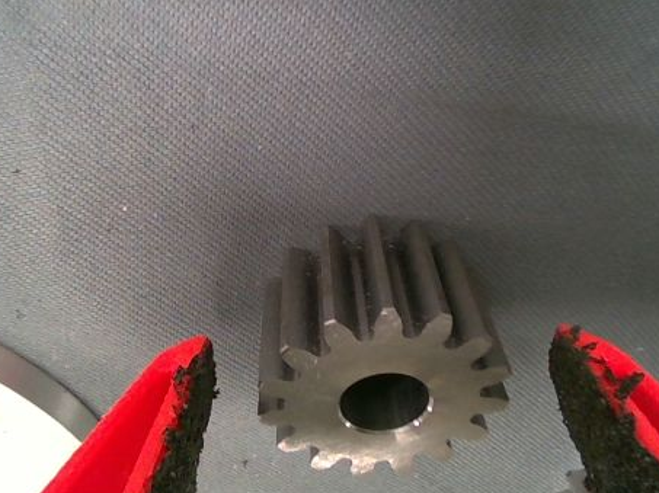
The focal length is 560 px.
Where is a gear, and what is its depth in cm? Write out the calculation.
Location: (380, 367)
Edge pixels: (261, 342), (502, 349)
Apparent size = sqrt((502 - 261)^2 + (349 - 342)^2) = 241 px
Actual size ≈ 3.8 cm
Depth = focal length * actual size / apparent size = 560 * 3.8 / 241 = 8.8 cm
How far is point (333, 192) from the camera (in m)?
0.101
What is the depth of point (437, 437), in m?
0.094
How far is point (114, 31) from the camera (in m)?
0.084
